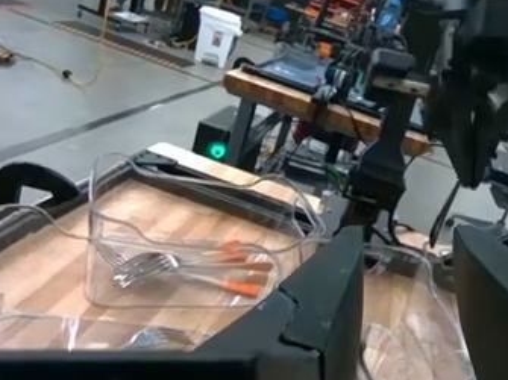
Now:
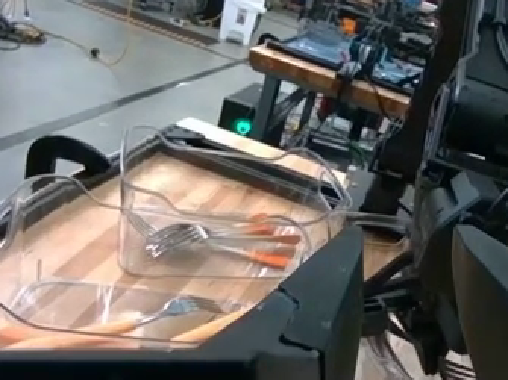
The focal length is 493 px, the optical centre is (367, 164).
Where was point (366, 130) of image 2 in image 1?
[342, 153]
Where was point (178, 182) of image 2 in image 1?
[148, 209]
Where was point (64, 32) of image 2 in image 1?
[35, 53]
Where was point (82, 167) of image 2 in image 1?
[49, 195]
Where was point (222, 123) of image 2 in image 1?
[196, 147]
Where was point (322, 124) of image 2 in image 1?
[298, 147]
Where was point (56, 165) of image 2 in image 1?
[22, 194]
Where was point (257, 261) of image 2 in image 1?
[228, 289]
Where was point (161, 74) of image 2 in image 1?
[135, 96]
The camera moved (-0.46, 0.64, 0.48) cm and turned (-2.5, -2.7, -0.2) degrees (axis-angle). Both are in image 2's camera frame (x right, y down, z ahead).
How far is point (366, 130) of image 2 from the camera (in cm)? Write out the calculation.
Same point in image 1: (342, 153)
Lens distortion: small
Without the rotation = (342, 153) rotated by (2.5, 2.7, 0.2) degrees = (365, 131)
Parallax in x = 365 - 366 = -1 px, too small to triangulate
Depth ≈ 306.8 cm
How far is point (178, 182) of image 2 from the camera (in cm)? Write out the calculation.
Same point in image 1: (148, 209)
Lens distortion: small
Without the rotation = (148, 209) rotated by (2.5, 2.7, 0.2) degrees = (176, 186)
Parallax in y = 186 - 182 = 4 px, too small to triangulate
Depth ≈ 71.1 cm
